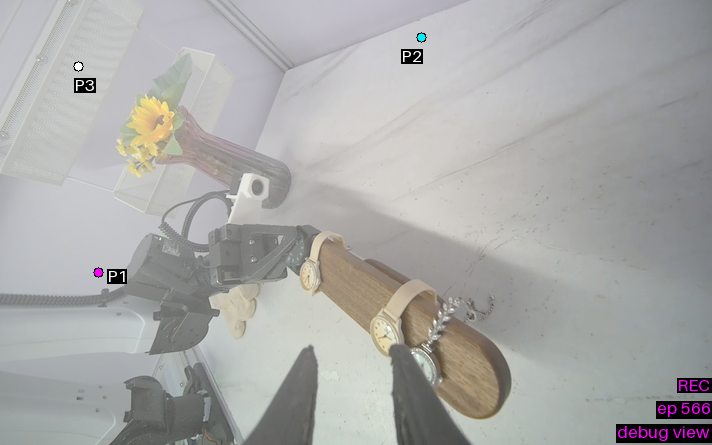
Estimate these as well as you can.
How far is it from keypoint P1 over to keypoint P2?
About 31.2 inches, straight-line.
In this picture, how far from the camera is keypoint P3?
About 16.1 inches from the camera.
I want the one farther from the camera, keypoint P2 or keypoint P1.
That's keypoint P1.
